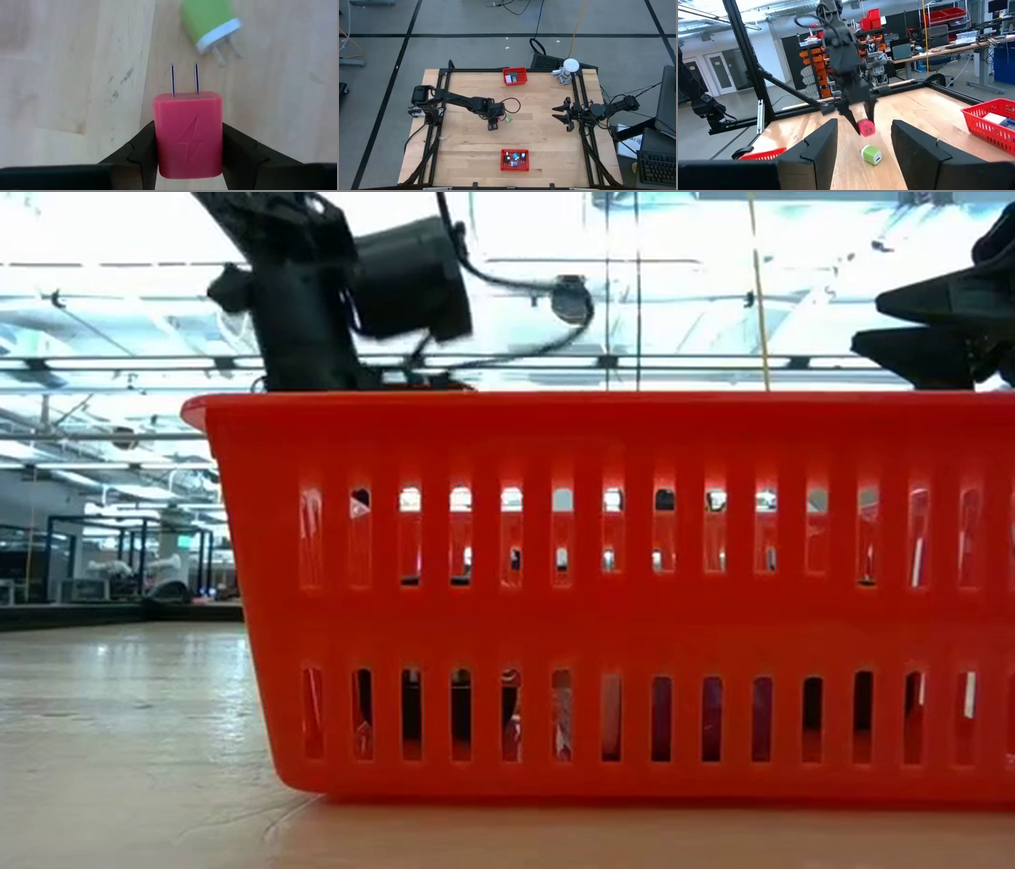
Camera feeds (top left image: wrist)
Input: Up-down offset from the TCP line to the prongs at (197, 79), per the wrist camera, in millimetres?
Output: 21 mm up
Input: teleop check: sideways distance from claw to the prongs at (197, 79), in millimetres?
Output: 12 mm right
Input: To point the jaws dead-on at the green-and-white charger at (209, 23), how much should they move horizontally and vertically in the gripper frame, in millimetres?
Output: 16 mm right, 62 mm up
Input: Say how far the tool tip is from the pink plug-in charger at (188, 138). Answer in millimetres.
Output: 30 mm
